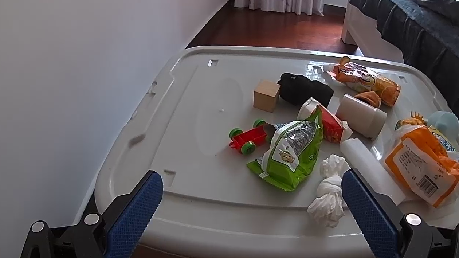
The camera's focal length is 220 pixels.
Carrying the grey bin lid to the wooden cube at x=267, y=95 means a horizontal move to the right in the frame.
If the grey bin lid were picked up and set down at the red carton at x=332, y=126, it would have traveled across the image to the right.
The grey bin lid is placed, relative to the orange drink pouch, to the left in this shot.
